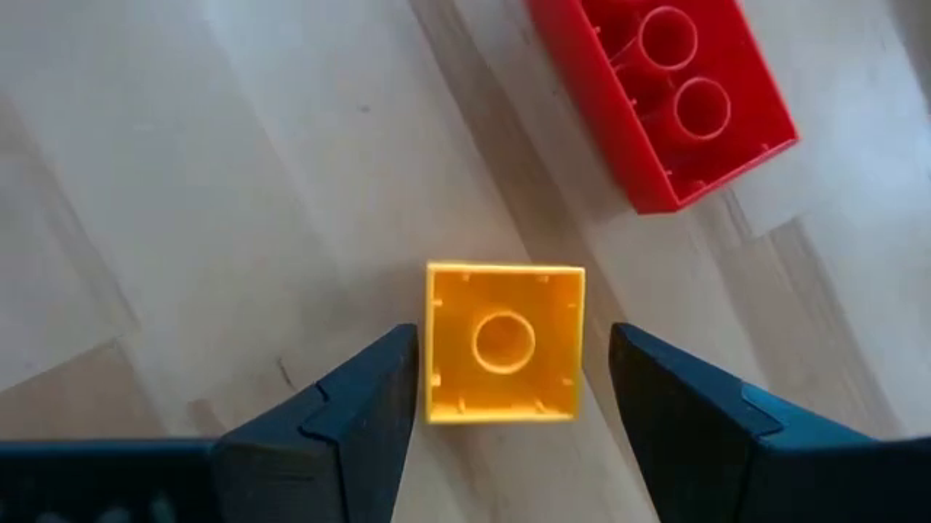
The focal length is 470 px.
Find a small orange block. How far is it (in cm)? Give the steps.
Position in the image: (502, 369)
Edges: (502, 420), (505, 266)
Size in pixels = √((505 − 502)² + (420 − 266)²) = 154 px
Physical size ≈ 3.2 cm
Depth = focal length × physical size ÷ size in pixels = 470 × 3.2 ÷ 154 = 9.8 cm
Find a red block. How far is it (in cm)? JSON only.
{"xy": [658, 58], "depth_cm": 10.0}
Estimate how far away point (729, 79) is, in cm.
9.9
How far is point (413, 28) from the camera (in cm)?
11.2
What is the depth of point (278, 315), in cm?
11.2
